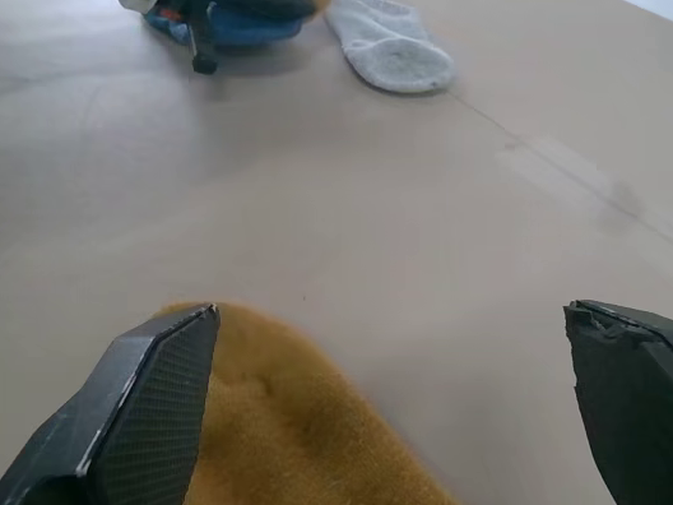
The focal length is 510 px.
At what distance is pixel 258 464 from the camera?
0.140 meters

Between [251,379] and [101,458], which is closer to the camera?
[101,458]

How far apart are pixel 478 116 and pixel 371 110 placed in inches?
2.91

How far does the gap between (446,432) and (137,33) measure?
34.0cm

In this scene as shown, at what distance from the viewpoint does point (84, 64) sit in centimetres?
32.0

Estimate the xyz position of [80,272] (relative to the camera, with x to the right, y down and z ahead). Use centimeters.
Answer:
(-10.1, 0.8, 20.1)

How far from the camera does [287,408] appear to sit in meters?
0.155

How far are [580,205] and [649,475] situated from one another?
0.786 feet

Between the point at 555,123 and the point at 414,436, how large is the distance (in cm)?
27.1

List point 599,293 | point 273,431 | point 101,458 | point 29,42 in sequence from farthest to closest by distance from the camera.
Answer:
point 29,42, point 599,293, point 273,431, point 101,458

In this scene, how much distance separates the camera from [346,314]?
197 millimetres

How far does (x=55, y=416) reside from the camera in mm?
63

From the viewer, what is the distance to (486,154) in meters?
0.307

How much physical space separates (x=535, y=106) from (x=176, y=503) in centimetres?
36.0

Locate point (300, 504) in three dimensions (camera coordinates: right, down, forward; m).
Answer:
(-0.010, 0.069, 0.135)

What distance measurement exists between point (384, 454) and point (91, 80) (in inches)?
11.08

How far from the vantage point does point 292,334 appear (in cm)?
17.6

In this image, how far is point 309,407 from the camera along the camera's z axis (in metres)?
0.155

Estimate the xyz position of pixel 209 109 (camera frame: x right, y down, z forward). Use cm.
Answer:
(-7.5, -8.4, 30.1)

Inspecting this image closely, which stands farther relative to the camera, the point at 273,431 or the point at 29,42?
the point at 29,42

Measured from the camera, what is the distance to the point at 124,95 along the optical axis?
0.987 ft

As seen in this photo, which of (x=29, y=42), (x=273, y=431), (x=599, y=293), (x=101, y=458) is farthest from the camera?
(x=29, y=42)

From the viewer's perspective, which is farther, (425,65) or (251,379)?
(425,65)
